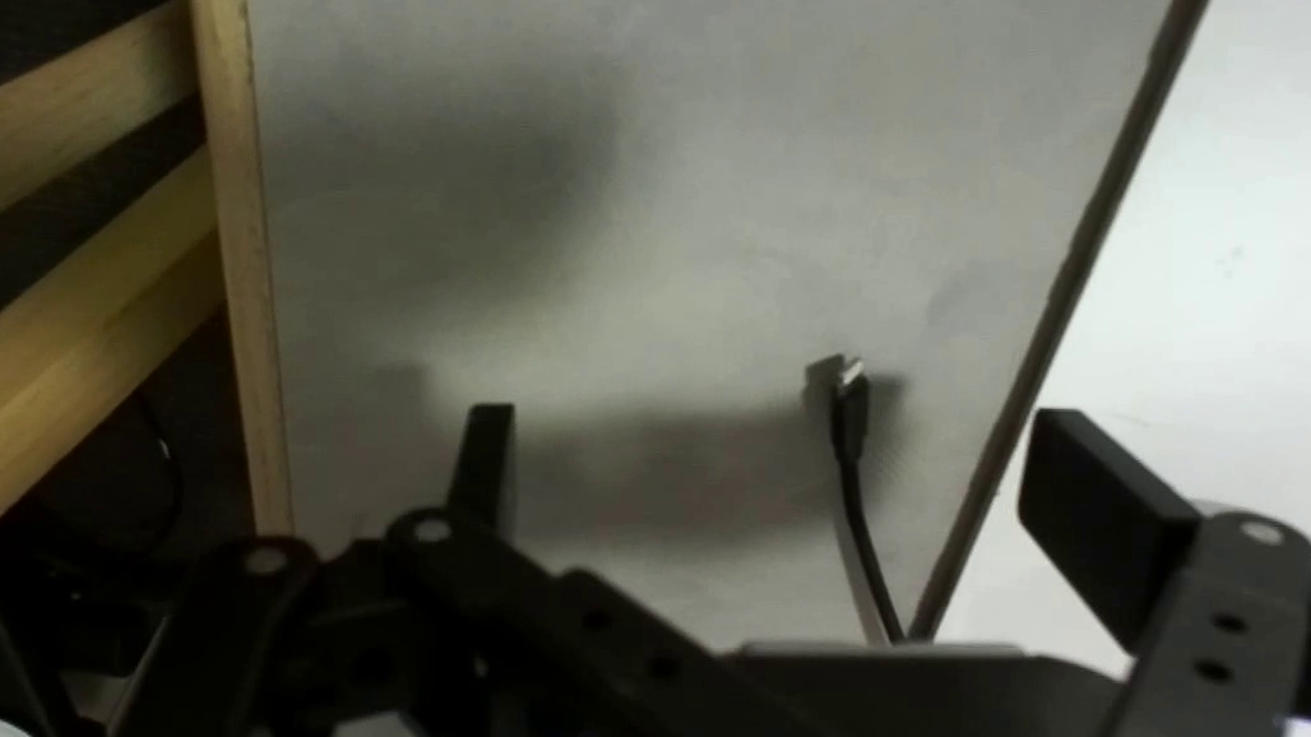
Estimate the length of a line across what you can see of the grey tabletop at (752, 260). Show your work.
True size ≈ 15.3 cm
Endpoints: (272, 260), (1061, 260)
Size in pixels = 1061 - 272 = 789 px
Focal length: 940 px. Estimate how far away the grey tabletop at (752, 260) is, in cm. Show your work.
Distance = focal length * true size / size in pixels = 940 * 15.3 / 789 = 18.2 cm
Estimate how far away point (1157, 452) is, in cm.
19.6
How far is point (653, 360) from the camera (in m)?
0.196
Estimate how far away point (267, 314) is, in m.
0.198
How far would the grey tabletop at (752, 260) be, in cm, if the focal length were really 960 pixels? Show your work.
Distance = focal length * true size / size in pixels = 960 * 15.3 / 789 = 18.6 cm
